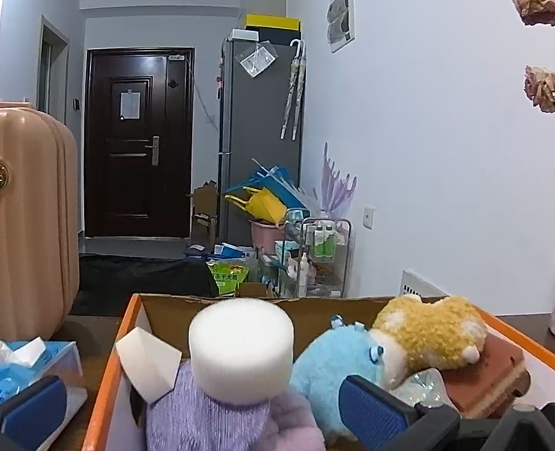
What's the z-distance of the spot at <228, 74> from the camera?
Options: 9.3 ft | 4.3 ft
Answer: 9.3 ft
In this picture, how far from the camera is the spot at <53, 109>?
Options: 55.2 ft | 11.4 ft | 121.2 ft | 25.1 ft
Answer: 11.4 ft
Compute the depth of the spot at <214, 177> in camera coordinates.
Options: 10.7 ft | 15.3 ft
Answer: 15.3 ft
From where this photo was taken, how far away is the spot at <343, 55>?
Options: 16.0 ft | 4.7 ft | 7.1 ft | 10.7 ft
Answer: 7.1 ft
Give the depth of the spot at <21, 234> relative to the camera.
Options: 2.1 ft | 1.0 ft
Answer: 1.0 ft
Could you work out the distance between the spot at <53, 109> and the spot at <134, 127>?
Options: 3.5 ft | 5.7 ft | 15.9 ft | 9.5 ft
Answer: 3.5 ft
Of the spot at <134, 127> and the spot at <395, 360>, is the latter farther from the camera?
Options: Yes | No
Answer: No
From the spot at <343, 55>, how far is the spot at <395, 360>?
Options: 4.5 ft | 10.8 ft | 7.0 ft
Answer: 7.0 ft
